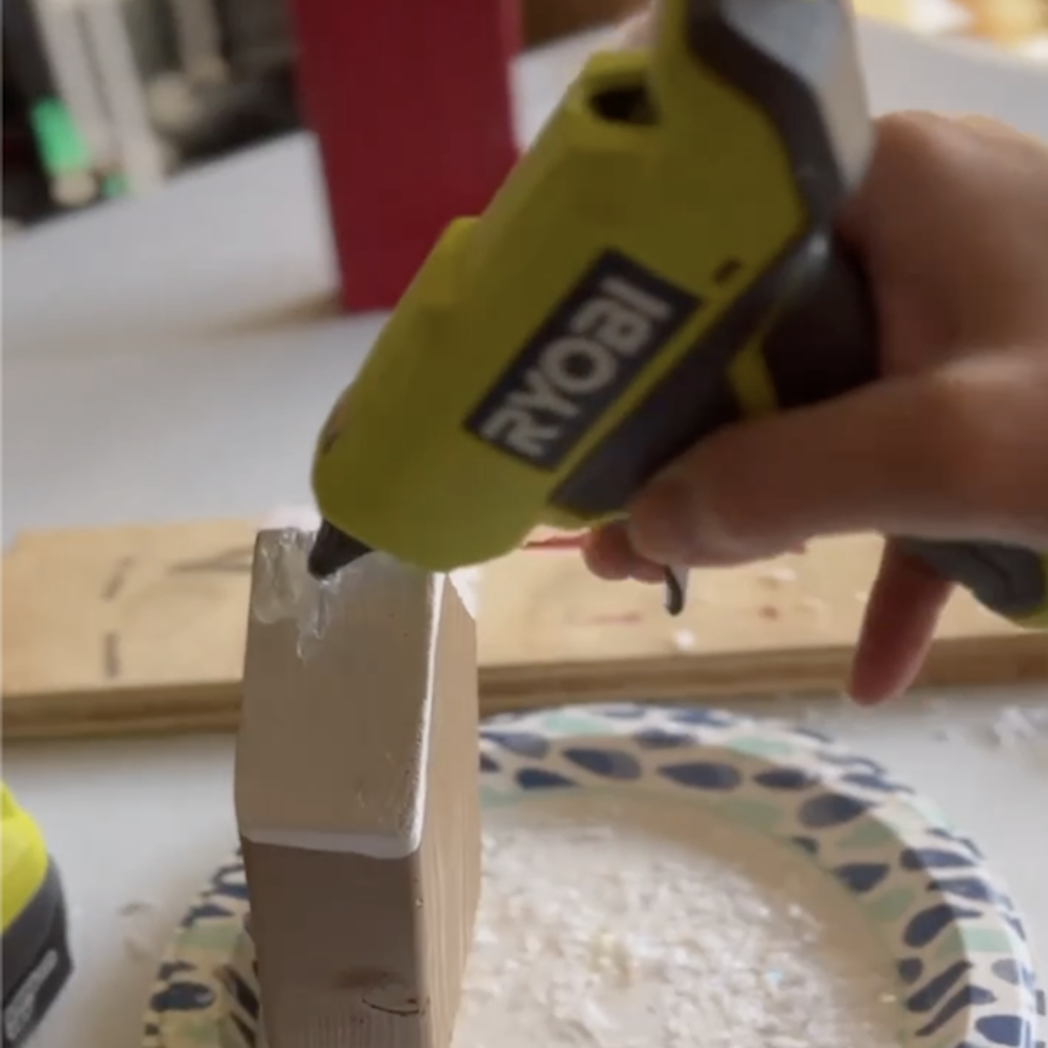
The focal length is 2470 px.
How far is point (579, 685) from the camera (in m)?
0.689
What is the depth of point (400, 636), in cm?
51.9
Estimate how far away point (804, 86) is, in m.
0.414
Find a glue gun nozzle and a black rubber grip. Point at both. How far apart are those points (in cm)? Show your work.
Glue gun nozzle: at (332, 551), depth ≈ 50.8 cm
Black rubber grip: at (846, 364), depth ≈ 47.9 cm
Gap in the image plane ≈ 10.8 cm
Depth gap = 50.8 - 47.9 = 2.9 cm
Total distance = √(gap in the image plane² + depth gap²) = √(10.8² + 2.9²) = 11.2 cm
